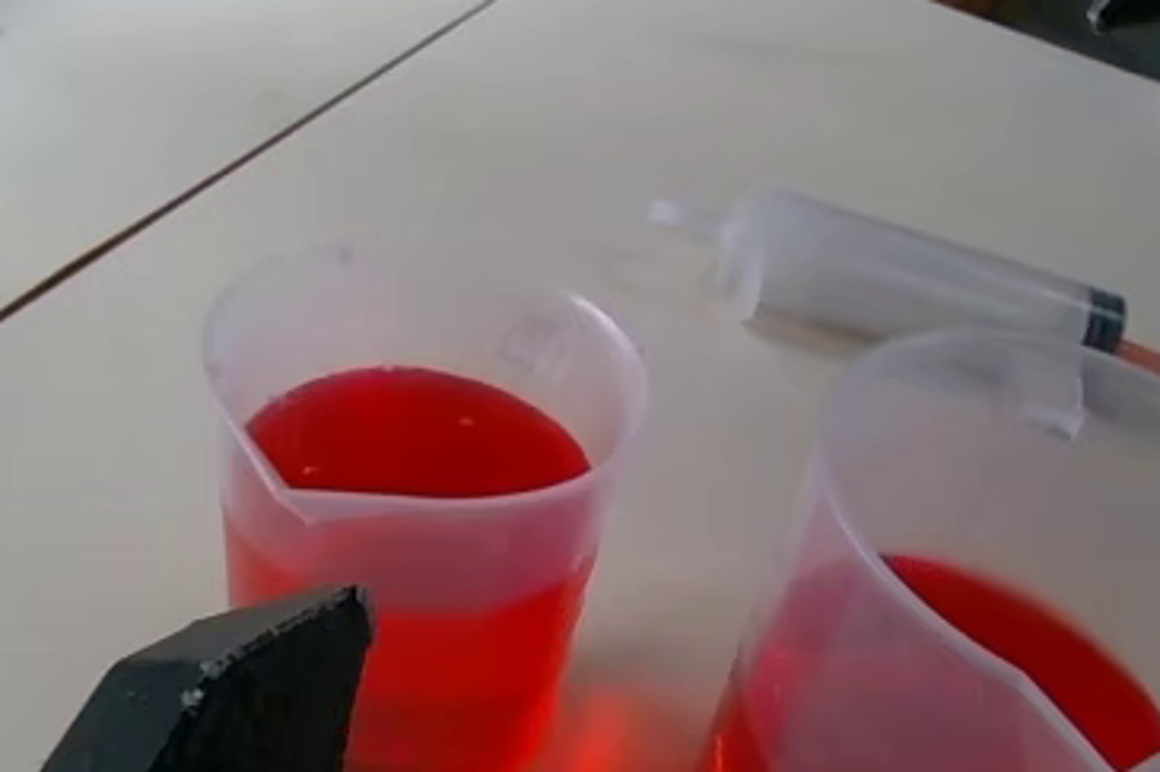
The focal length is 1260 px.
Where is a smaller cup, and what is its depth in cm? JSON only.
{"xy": [293, 316], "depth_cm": 22.8}
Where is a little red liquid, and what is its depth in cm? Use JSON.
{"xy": [436, 760], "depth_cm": 23.1}
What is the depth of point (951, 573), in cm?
25.5
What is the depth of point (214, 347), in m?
0.209
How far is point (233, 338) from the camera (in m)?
0.216
